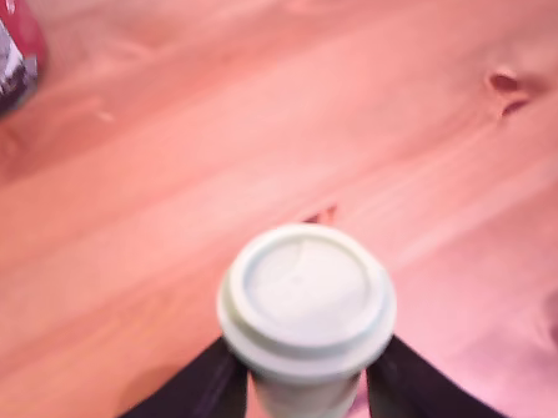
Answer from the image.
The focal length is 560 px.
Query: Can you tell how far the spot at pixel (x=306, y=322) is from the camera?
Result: The distance from the camera to the spot at pixel (x=306, y=322) is 9.6 centimeters.
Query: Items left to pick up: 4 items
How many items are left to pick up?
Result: There are 4 items left to pick up.
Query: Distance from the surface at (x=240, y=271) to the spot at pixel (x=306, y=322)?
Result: The spot at pixel (x=306, y=322) and the surface at (x=240, y=271) sit about 1.6 centimeters from each other.
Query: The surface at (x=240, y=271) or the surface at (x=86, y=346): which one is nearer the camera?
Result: The surface at (x=240, y=271) and the surface at (x=86, y=346) differ in depth, and the closer of them is the surface at (x=240, y=271).
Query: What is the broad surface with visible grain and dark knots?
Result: It is a wooden surface.
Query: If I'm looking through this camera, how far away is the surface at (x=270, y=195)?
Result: Seen from the camera, the surface at (x=270, y=195) lies at a depth of 29.8 centimeters.
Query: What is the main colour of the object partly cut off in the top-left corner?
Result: Red
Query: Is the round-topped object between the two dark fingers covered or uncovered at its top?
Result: Covered
